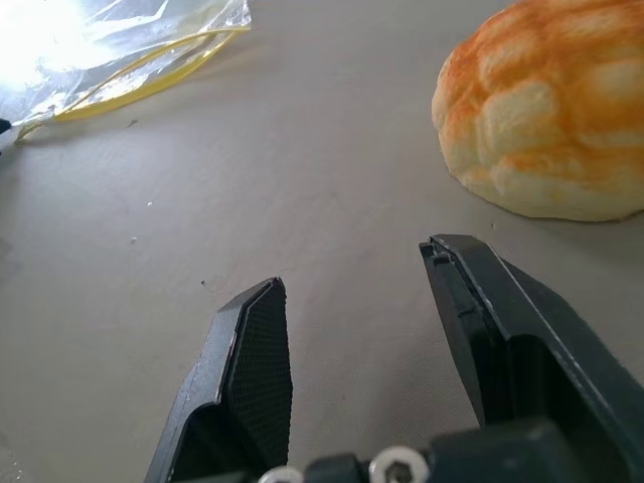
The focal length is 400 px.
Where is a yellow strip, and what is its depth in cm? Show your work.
Location: (162, 83)
Edge pixels: (56, 121), (246, 26)
Size in the image = sqrt((246 - 56)^2 + (121 - 26)^2) = 212 px
Actual size ≈ 13.0 cm
Depth = focal length * actual size / size in the image = 400 * 13.0 / 212 = 24.5 cm
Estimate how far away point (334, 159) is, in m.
0.171
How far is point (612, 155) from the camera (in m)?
0.100
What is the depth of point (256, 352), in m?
0.078
